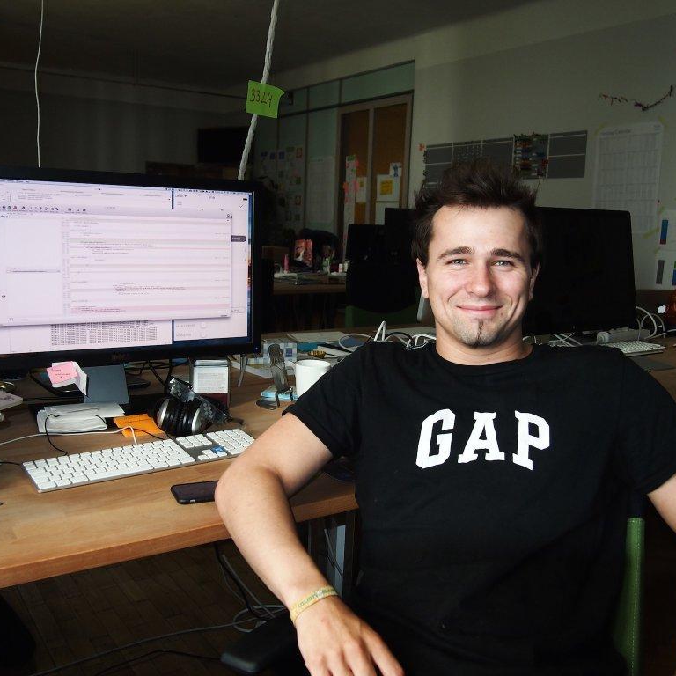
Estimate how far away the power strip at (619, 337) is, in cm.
267.0
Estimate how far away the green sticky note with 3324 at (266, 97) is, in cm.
197.3
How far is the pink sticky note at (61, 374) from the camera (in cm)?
139.6
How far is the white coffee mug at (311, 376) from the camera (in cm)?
153.4
